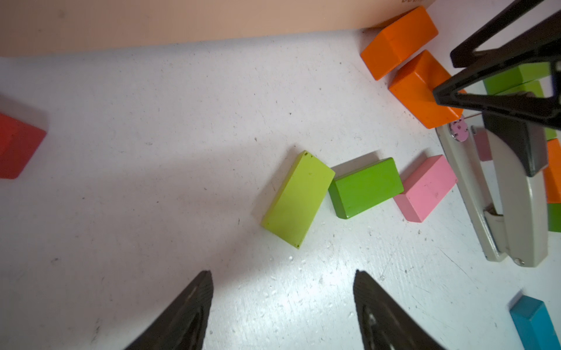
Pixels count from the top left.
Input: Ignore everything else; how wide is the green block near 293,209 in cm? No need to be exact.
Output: Just about 3 centimeters.
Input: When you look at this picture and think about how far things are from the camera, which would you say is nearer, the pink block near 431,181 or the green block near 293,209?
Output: The green block, I think.
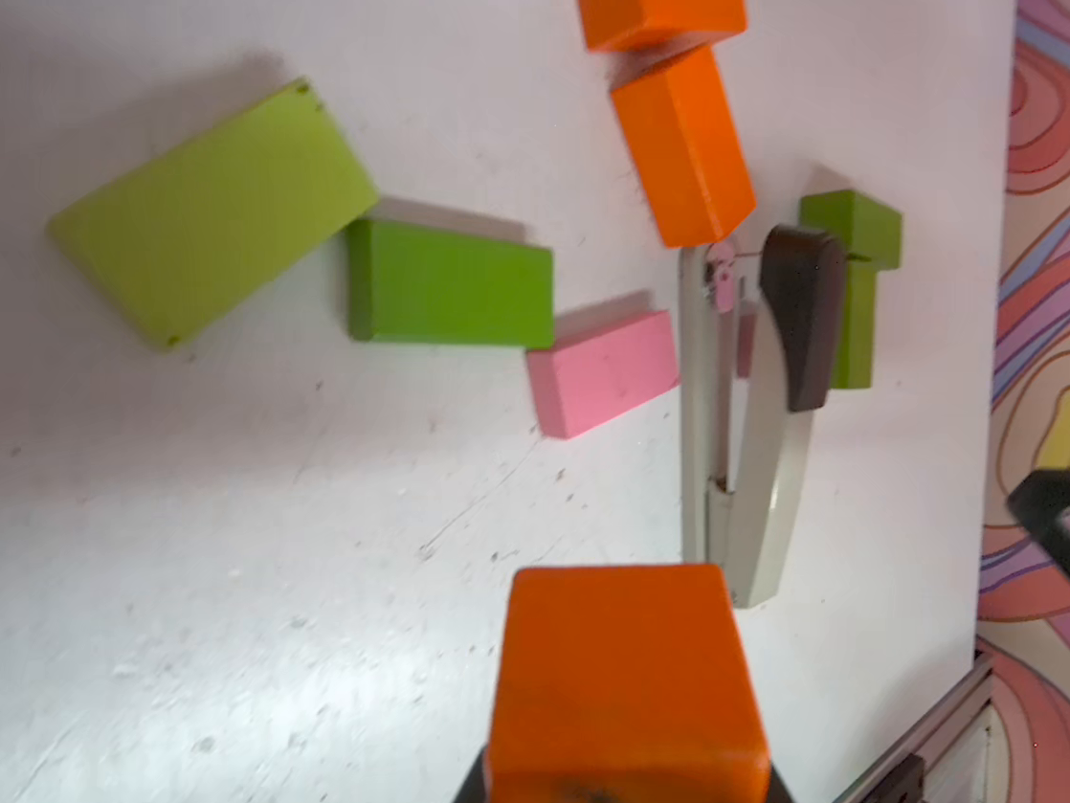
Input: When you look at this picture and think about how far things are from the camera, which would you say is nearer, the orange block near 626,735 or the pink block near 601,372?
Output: The orange block, I think.
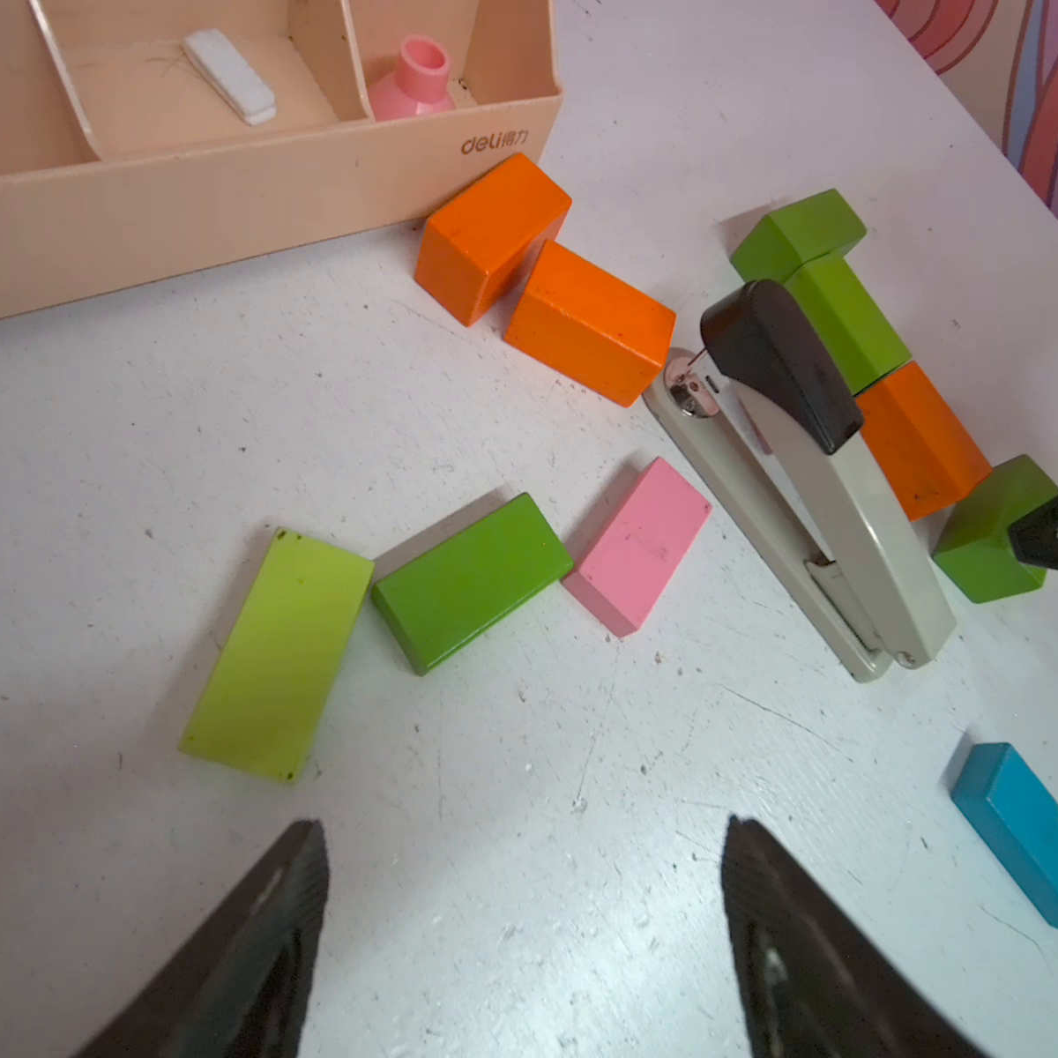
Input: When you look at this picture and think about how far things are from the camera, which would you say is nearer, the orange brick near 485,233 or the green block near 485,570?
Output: The green block, I think.
